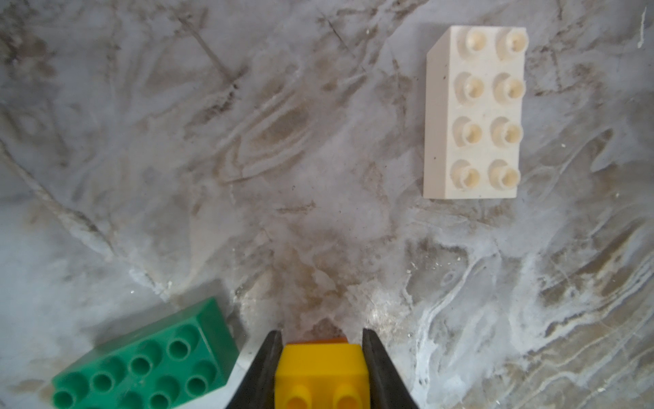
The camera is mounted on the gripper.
<question>Is the spot at 502,164 more than 5 cm from where the picture was taken?</question>
<answer>yep</answer>
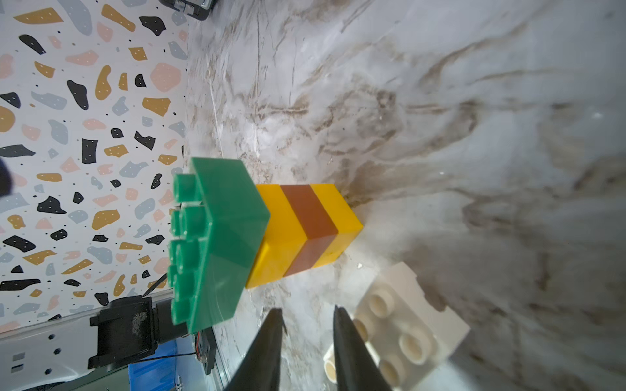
<question>Is the spot at 515,41 more than 4 cm from where the picture was taken?</question>
<answer>yep</answer>
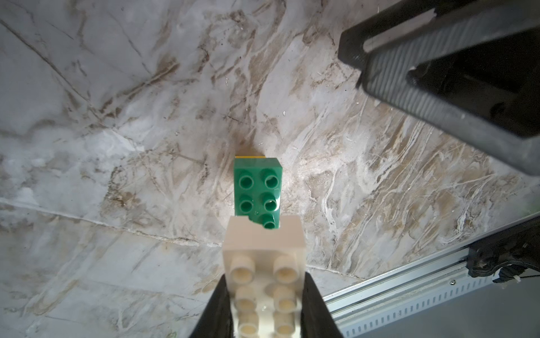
<question>Is the spot at 313,205 more than 50 cm from where the picture was taken?</question>
<answer>nope</answer>
